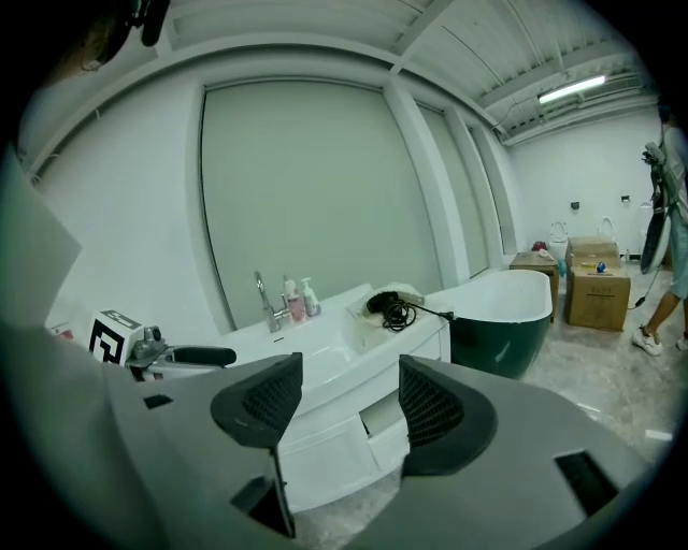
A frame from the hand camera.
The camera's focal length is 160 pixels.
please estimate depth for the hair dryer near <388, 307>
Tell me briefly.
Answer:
The depth at the hair dryer near <388, 307> is 19.0 in.
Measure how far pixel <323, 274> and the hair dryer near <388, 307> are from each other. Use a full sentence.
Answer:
Measured point to point, pixel <323, 274> and the hair dryer near <388, 307> are 20.8 in apart.
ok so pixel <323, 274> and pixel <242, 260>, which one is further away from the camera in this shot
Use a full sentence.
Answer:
Between pixel <323, 274> and pixel <242, 260>, the object deeper in the scene is pixel <323, 274>.
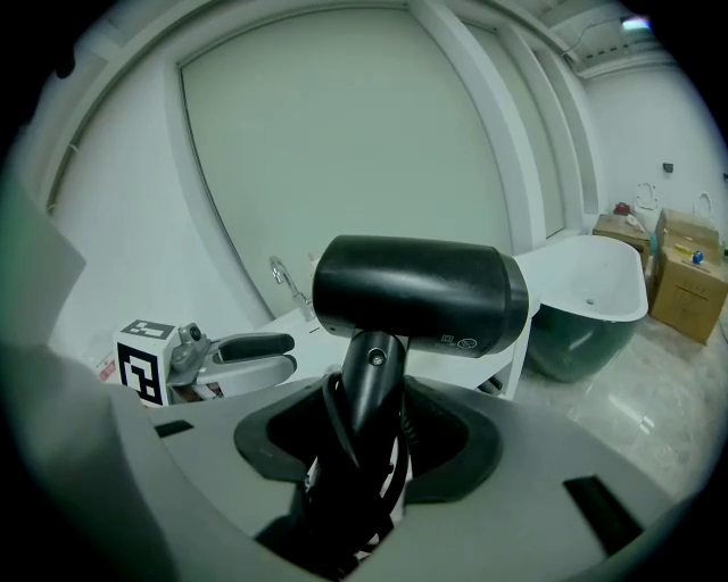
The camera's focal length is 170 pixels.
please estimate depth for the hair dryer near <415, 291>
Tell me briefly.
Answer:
The depth at the hair dryer near <415, 291> is 3.7 in.
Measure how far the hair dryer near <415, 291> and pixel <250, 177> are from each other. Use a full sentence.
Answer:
Measured point to point, the hair dryer near <415, 291> and pixel <250, 177> are 35.0 in apart.
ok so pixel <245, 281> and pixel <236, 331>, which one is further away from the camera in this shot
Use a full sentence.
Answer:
Between pixel <245, 281> and pixel <236, 331>, the object deeper in the scene is pixel <245, 281>.
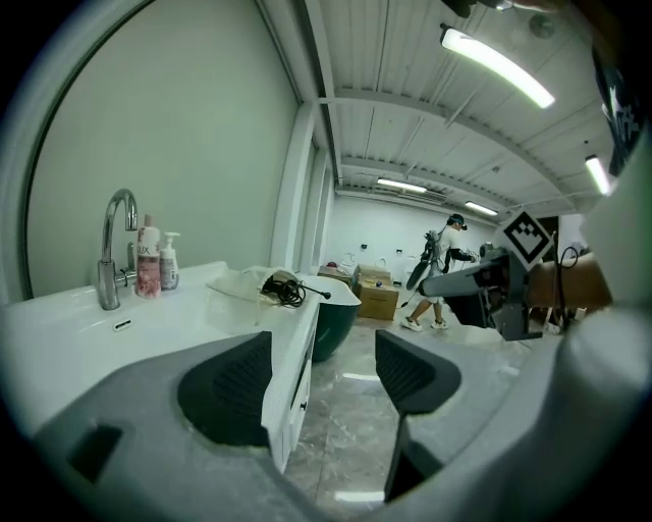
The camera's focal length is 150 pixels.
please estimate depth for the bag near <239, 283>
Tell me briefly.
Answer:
The depth at the bag near <239, 283> is 18.6 in.
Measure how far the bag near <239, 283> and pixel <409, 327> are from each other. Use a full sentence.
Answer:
Measured point to point, the bag near <239, 283> and pixel <409, 327> are 86.2 in apart.
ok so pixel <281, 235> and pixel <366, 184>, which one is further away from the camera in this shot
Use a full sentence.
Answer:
Between pixel <281, 235> and pixel <366, 184>, the object deeper in the scene is pixel <366, 184>.
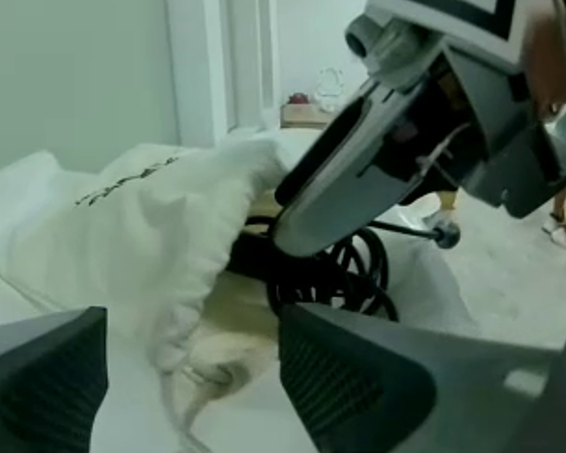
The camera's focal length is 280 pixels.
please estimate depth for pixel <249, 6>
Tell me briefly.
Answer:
The depth at pixel <249, 6> is 63.6 in.
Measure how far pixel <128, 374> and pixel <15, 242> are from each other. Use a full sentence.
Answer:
Measured point to point, pixel <128, 374> and pixel <15, 242> are 7.1 in apart.
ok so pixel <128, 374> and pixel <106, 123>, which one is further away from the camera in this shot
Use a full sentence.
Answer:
Between pixel <128, 374> and pixel <106, 123>, the object deeper in the scene is pixel <106, 123>.
